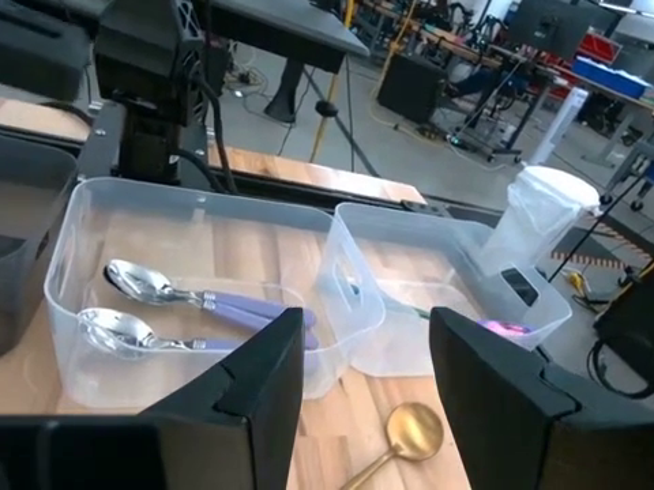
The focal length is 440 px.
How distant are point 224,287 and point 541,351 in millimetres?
303

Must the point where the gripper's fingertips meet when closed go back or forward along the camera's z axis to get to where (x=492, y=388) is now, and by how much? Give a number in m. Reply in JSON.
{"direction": "back", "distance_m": 0.034}

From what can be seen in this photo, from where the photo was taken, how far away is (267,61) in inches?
141.57

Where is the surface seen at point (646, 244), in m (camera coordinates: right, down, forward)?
(2.407, -0.005, 3.249)

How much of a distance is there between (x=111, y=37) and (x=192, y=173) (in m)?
0.163

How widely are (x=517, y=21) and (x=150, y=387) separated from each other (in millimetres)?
4534

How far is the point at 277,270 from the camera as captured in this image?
0.419 metres

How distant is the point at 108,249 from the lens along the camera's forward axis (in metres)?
0.366

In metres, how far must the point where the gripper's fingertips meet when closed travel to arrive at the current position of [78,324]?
0.171

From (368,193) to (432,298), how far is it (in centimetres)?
21.1

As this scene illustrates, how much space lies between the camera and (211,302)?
0.340 meters

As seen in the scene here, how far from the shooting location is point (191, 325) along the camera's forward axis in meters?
0.328

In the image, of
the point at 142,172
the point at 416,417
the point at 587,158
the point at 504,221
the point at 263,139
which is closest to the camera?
the point at 416,417

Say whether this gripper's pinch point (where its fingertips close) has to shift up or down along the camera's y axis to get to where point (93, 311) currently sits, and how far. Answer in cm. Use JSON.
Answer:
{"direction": "down", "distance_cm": 2.3}

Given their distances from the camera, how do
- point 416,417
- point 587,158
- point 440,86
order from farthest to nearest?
1. point 587,158
2. point 440,86
3. point 416,417

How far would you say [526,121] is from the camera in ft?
14.495

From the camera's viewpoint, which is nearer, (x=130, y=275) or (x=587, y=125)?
(x=130, y=275)

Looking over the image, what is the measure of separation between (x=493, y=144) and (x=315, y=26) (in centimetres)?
387.7

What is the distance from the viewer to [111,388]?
0.252m

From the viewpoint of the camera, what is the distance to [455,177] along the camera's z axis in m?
3.509

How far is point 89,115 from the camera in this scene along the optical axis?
1.767 ft

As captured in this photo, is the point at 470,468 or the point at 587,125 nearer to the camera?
the point at 470,468

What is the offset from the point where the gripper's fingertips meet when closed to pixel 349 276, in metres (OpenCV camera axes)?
(0.006, 0.006, 0.240)

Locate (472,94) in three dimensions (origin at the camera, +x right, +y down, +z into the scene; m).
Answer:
(1.562, -1.619, 4.701)

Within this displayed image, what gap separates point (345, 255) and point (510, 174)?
415.8 cm

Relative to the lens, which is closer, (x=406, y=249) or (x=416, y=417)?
(x=416, y=417)

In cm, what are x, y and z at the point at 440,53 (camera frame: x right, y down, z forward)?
(116.3, -195.4, 446.4)
